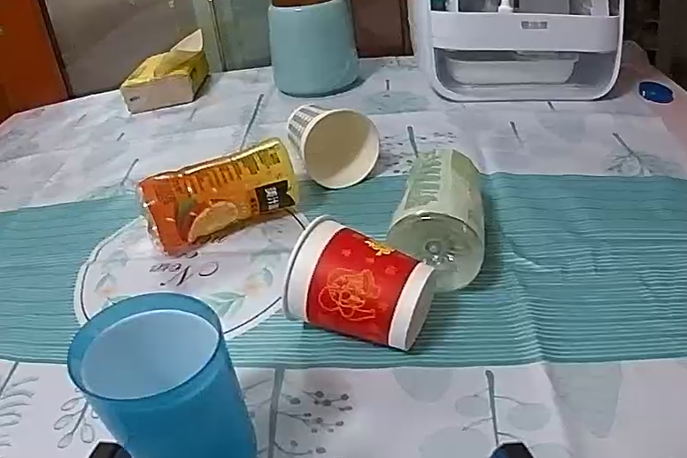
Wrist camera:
Q1. If you average the pixel positions of the blue plastic cup at pixel (x=148, y=362) and the red paper cup at pixel (x=354, y=286), is the result to the right or left of the blue plastic cup at pixel (x=148, y=362)?
A1. Right.

Q2. Would the blue plastic cup at pixel (x=148, y=362) mostly fit inside a crop of the image's left half?
A2. Yes.

